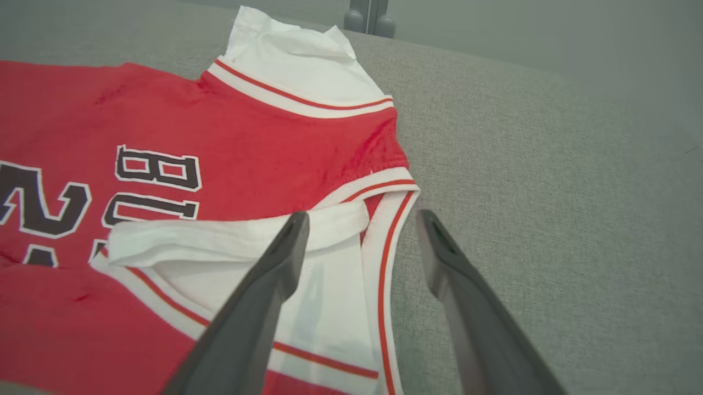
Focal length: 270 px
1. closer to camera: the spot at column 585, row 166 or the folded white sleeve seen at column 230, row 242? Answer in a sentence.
Of the spot at column 585, row 166 and the folded white sleeve seen at column 230, row 242, the lower depth value goes to the folded white sleeve seen at column 230, row 242.
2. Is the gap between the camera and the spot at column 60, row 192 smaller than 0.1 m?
Nope.
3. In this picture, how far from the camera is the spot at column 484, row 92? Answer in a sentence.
The depth of the spot at column 484, row 92 is 0.27 m.
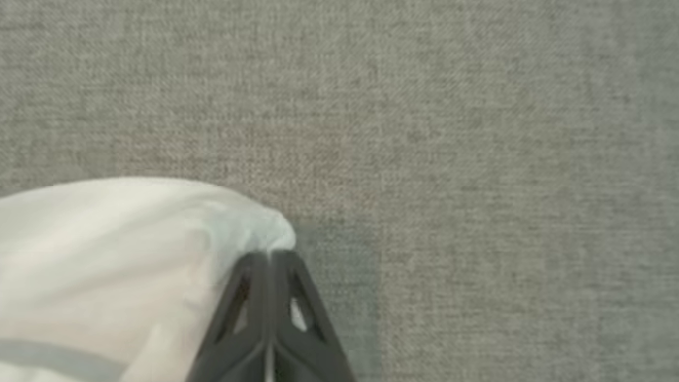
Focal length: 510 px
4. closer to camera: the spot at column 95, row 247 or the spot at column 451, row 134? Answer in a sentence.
Of the spot at column 95, row 247 and the spot at column 451, row 134, the lower depth value goes to the spot at column 95, row 247.
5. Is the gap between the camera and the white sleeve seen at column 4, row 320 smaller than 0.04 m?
Nope.
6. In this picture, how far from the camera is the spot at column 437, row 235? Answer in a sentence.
The depth of the spot at column 437, row 235 is 0.11 m.
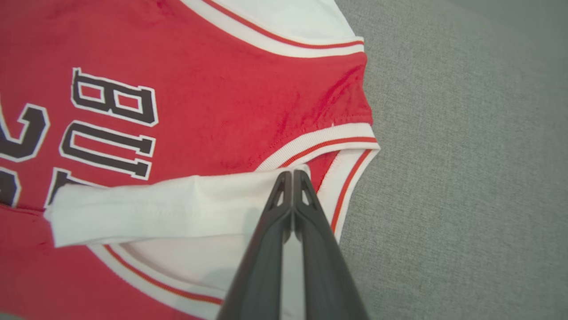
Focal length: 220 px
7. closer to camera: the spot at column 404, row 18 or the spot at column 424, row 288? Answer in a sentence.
Of the spot at column 404, row 18 and the spot at column 424, row 288, the lower depth value goes to the spot at column 424, row 288.
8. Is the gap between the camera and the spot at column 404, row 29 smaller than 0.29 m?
Yep.
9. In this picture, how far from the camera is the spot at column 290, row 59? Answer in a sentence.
The depth of the spot at column 290, row 59 is 0.16 m.
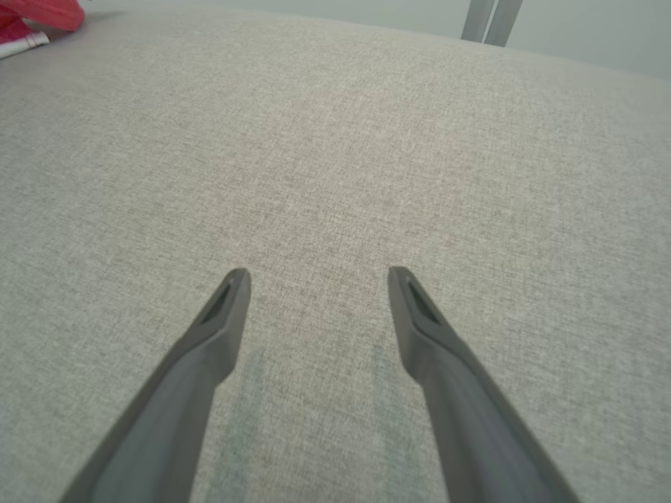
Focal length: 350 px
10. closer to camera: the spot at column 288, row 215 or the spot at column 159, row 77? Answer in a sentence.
Of the spot at column 288, row 215 and the spot at column 159, row 77, the lower depth value goes to the spot at column 288, row 215.
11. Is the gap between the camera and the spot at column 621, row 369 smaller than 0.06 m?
Nope.
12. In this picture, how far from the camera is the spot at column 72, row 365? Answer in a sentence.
The depth of the spot at column 72, row 365 is 0.13 m.
